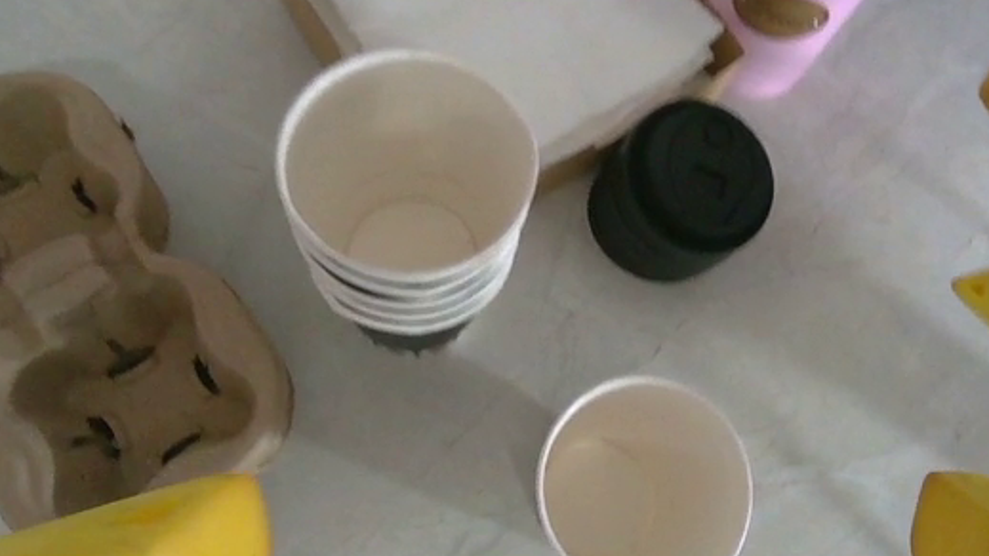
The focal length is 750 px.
Rotate this image 180 degrees: would the brown cup carrier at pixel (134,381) then appear higher than the round black lid?
A: yes
B: no
Answer: A
Which way, right or left in the camera's view, would the paper cup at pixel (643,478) move if kicked on the side turned away from the brown cup carrier?
A: left
B: right
Answer: A
If a robot asked for the leftmost of the round black lid and the brown cup carrier picked the round black lid, did it make a mistake?
A: yes
B: no
Answer: A
Would taping a card over the left half of the image leave the round black lid mostly uncovered?
A: yes
B: no
Answer: A
If this photo were rotated a quarter turn clockwise, which part would the paper cup end up in, top or bottom?
A: top
B: bottom
Answer: B
